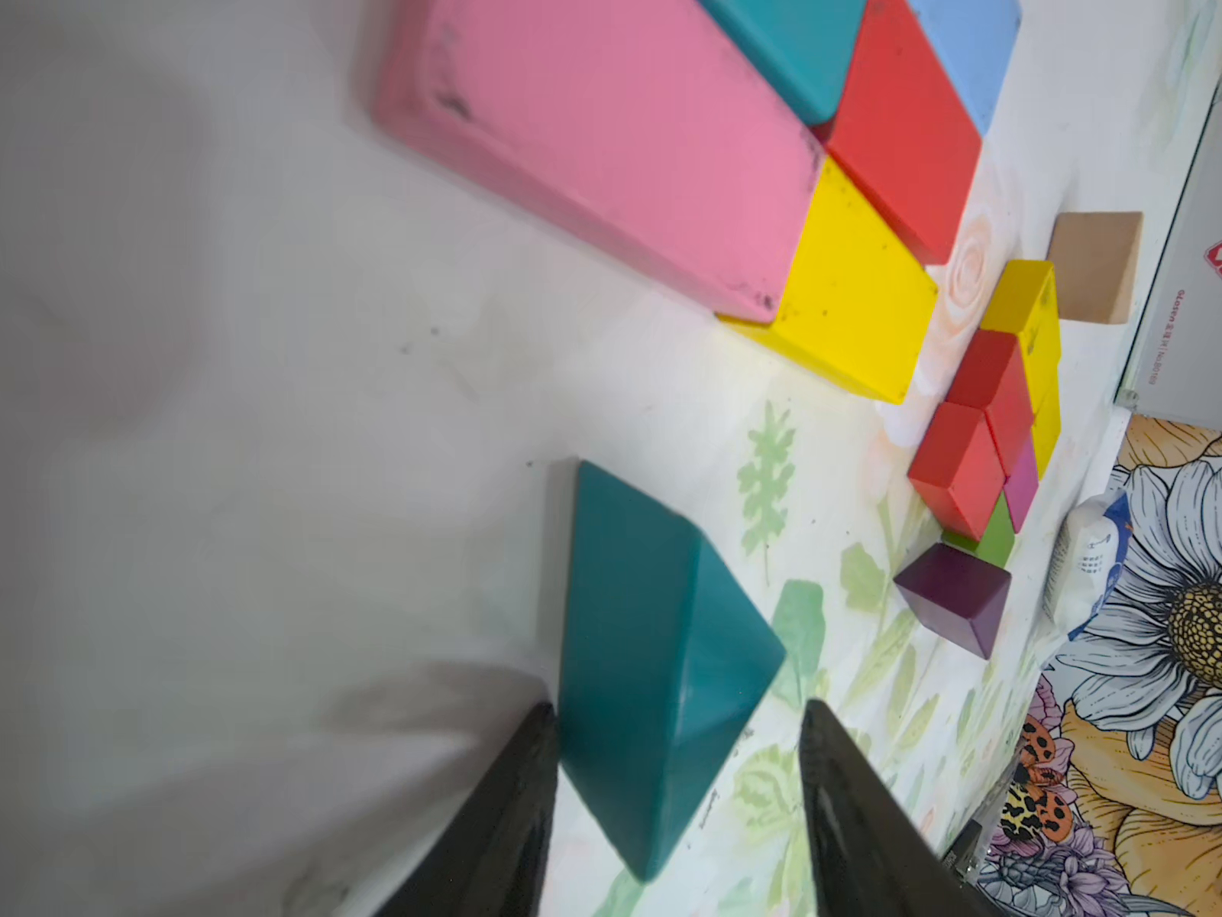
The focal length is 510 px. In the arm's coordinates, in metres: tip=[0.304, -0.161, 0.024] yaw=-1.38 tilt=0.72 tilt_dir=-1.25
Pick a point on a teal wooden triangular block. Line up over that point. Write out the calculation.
Teal wooden triangular block: at (656, 659)
Going straight down, the gripper lands at: (631, 678)
Gap right in the image ≈ -0.010 m, ignoring height (the point only appears right of the landing spot because of the viewpoint)
Gap up in the image ≈ 0.026 m
Image right, in the arm's axes = (cos(yaw), sin(yaw)) = (cos(-1.38), sin(-1.38)) = (0.190, -0.982)
Image up, in the arm's axes = (-sin(yaw), cos(yaw)) = (0.982, 0.190)
Move = gap right × image right + gap up × image up = -0.010 × (0.190, -0.982) + 0.026 × (0.982, 0.190) = (0.024, 0.015) m
Target = tip + move = (0.304, -0.161) + (0.024, 0.015) = (0.328, -0.146) m
Length of the move = √(0.024² + 0.015²) = 0.028 m
Lined up already (within 0.02 m)? 0.028 ≥ 0.02, so no
